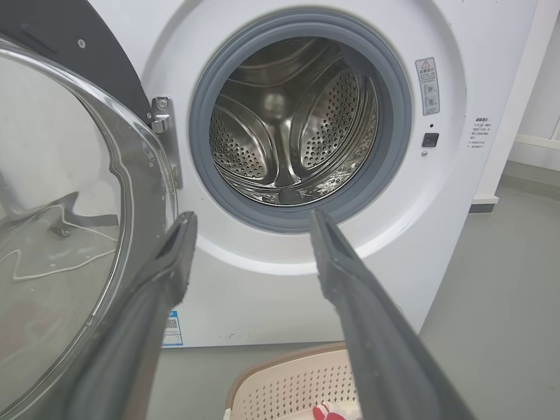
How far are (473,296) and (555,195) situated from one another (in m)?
1.027

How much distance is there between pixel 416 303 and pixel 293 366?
30.0 centimetres

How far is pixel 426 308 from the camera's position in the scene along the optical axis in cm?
63.9

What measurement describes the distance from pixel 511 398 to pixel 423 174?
505 millimetres

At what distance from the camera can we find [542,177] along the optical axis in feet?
4.876

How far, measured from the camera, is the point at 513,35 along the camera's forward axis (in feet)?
1.280

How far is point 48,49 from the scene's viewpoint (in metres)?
0.211

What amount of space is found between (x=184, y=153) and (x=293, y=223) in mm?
221

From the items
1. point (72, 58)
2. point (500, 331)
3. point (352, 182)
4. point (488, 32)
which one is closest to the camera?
point (72, 58)

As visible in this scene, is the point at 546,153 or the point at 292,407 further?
the point at 546,153

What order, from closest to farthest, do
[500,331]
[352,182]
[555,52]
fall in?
[352,182], [500,331], [555,52]

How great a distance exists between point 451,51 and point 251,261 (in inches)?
17.83

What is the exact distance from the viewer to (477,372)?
0.642 meters

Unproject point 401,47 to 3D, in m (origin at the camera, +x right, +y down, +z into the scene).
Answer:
(0.169, -0.226, 0.399)

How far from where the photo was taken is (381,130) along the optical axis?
48.0cm

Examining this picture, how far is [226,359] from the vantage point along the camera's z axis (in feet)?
2.095

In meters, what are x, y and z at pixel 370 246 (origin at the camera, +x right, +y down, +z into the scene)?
(0.166, 0.067, 0.546)

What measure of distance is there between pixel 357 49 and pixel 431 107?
145 mm

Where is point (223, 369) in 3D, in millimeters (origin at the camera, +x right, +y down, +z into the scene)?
(-123, 344, 618)

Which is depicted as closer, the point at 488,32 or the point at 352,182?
the point at 488,32

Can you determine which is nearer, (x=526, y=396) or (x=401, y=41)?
(x=401, y=41)

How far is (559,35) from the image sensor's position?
1.233 metres

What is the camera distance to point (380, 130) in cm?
48.1
